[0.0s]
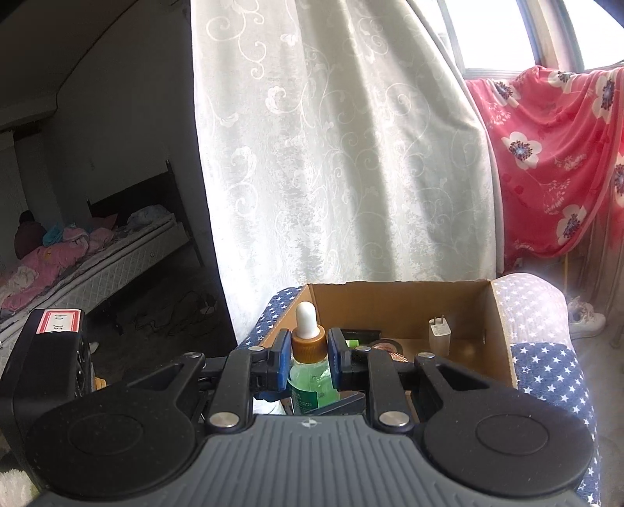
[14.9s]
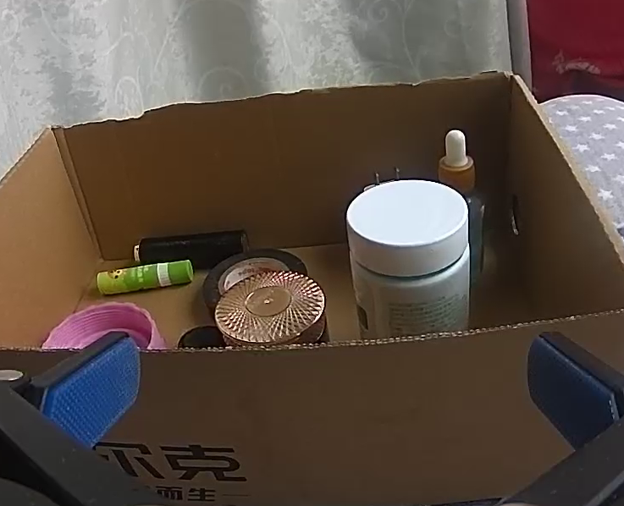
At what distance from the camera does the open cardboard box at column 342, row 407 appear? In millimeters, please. 217
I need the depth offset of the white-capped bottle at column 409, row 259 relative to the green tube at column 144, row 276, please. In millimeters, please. -162
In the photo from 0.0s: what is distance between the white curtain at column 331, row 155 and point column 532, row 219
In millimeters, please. 996
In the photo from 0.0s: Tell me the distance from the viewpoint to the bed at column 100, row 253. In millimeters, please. 1702
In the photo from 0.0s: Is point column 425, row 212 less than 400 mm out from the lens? no
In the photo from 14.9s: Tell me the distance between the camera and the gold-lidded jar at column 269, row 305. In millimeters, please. 325
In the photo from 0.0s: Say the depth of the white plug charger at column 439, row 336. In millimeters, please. 394
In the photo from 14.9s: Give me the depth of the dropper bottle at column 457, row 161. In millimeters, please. 336
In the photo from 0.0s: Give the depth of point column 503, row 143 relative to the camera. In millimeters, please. 1109
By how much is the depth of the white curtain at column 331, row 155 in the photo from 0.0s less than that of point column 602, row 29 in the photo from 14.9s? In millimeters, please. 311
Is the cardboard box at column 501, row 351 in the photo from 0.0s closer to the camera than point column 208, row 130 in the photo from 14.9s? yes
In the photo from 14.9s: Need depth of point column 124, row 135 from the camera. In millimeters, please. 398
